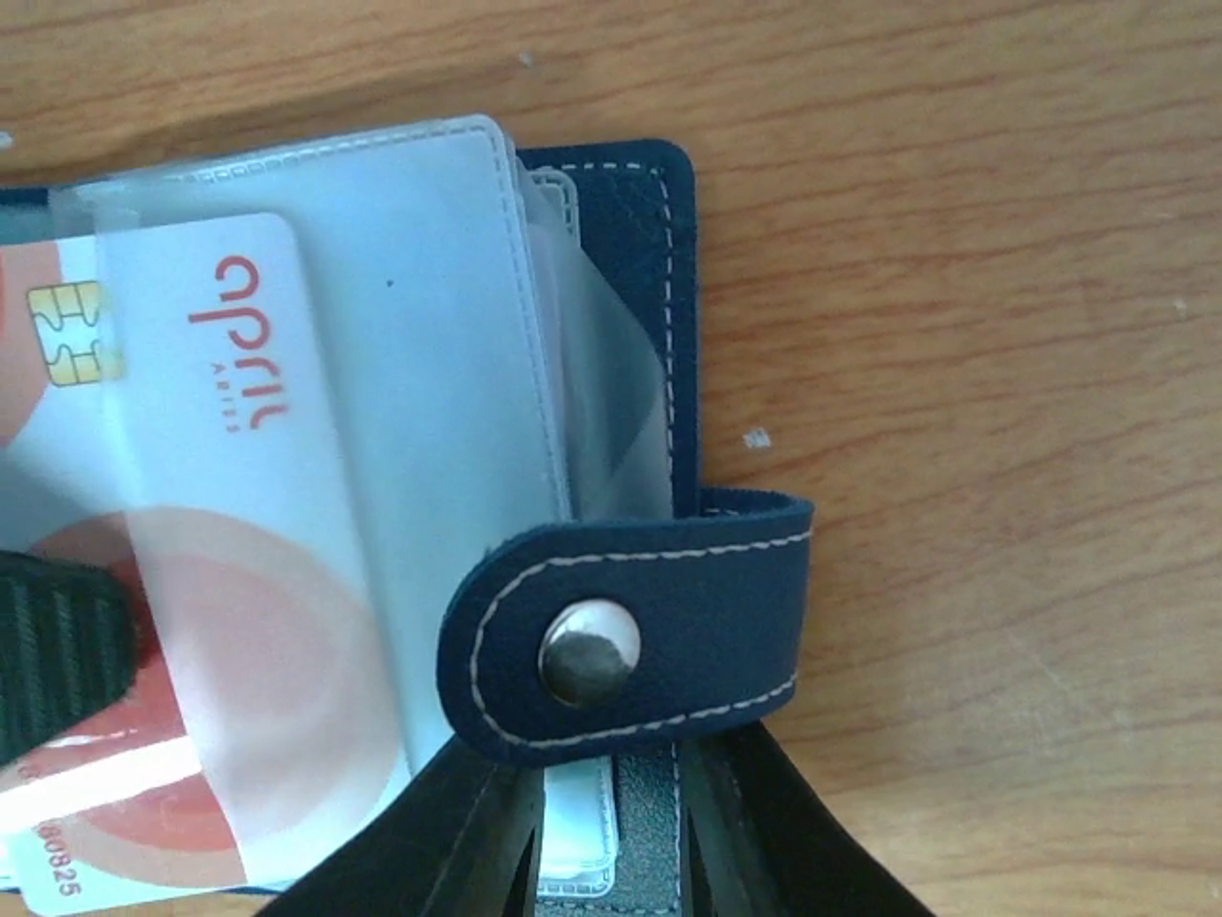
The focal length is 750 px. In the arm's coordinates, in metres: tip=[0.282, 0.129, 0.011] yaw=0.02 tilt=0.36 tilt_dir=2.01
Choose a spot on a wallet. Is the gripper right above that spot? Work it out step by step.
Wallet: pixel (711, 577)
Where the gripper would land: (622, 709)
Error right in the image ≈ 0.012 m
Error up in the image ≈ 0.025 m
Image right, in the arm's axes = (cos(yaw), sin(yaw)) = (cos(0.02), sin(0.02)) = (1.000, 0.020)
Image up, in the arm's axes = (-sin(yaw), cos(yaw)) = (-0.020, 1.000)
Move = error right × image right + error up × image up = 0.012 × (1.000, 0.020) + 0.025 × (-0.020, 1.000) = (0.011, 0.025) m
Goal = tip + move = (0.282, 0.129) + (0.011, 0.025) = (0.293, 0.154) m
Distance to move = √(0.011² + 0.025²) = 0.027 m
Lined up (within 0.02 m)? 0.027 ≥ 0.02, so no
